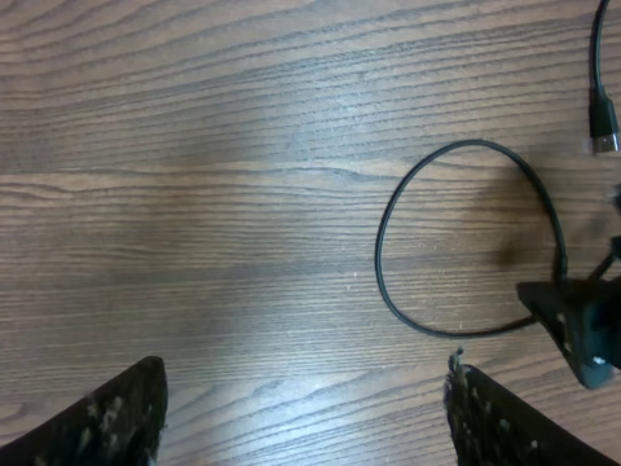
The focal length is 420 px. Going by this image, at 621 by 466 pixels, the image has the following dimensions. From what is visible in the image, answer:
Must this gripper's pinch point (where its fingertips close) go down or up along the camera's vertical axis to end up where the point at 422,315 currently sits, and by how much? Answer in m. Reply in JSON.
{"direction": "down", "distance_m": 0.030}

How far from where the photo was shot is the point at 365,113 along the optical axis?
29.6 cm

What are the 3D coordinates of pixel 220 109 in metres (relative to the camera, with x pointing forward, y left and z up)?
(0.284, 0.061, 0.083)

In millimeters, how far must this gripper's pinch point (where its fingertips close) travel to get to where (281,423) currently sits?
261

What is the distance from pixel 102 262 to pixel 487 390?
0.277 m

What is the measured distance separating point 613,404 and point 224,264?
14.15 inches

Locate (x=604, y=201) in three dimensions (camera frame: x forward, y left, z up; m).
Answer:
(0.331, -0.235, 0.025)

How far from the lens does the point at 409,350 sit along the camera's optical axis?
331mm

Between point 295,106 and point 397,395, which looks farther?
point 397,395

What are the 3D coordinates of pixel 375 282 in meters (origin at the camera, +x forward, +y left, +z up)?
(0.318, -0.050, -0.038)

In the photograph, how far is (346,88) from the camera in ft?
0.958

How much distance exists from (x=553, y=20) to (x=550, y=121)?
0.235 feet

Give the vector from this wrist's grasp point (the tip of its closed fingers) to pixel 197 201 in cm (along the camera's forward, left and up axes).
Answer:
(19.7, 7.8, 5.6)

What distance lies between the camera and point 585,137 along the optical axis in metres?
0.319

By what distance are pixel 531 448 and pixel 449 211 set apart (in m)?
0.268

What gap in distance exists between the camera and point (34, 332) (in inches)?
11.56

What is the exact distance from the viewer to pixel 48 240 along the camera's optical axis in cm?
28.5

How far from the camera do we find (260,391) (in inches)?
12.67

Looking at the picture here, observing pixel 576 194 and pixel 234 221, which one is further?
pixel 576 194

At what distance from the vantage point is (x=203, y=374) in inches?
12.36

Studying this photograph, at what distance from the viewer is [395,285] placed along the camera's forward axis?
0.321 m

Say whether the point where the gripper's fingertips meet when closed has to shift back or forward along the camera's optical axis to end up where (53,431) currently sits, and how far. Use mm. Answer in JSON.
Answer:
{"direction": "back", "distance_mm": 34}

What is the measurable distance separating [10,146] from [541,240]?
0.386 metres

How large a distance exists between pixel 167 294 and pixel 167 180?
81mm
